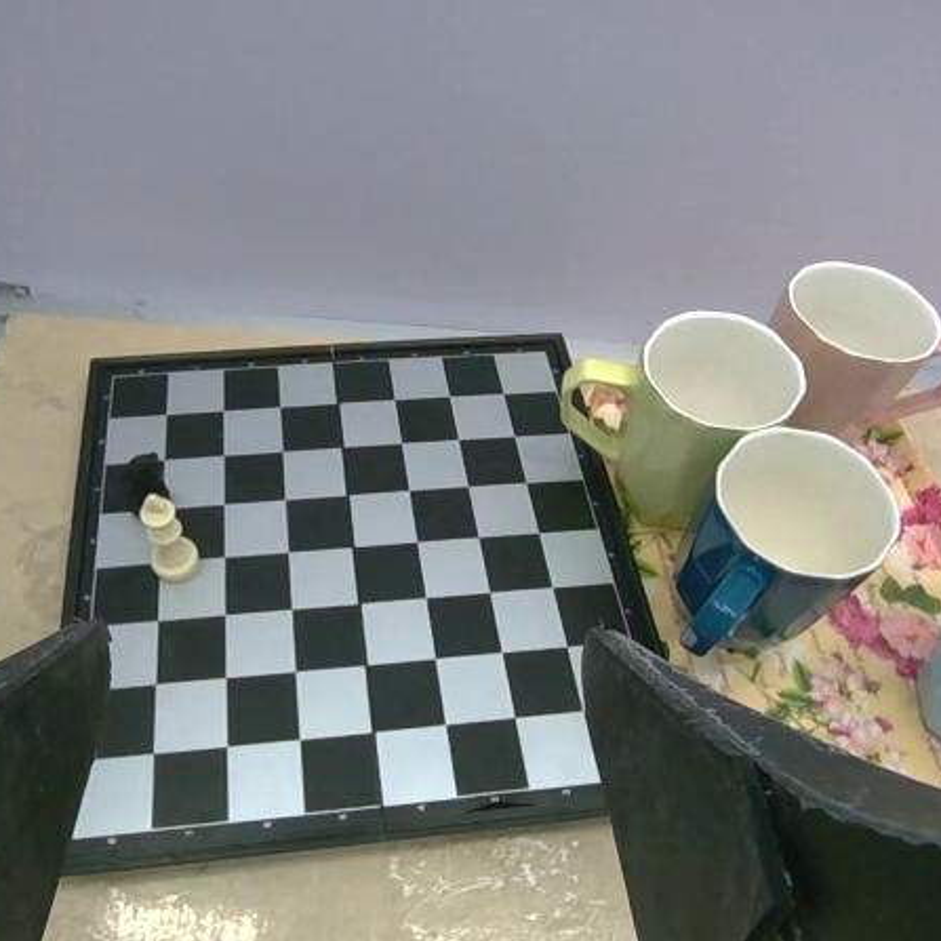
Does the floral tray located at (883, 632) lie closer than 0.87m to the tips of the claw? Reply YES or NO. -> YES.
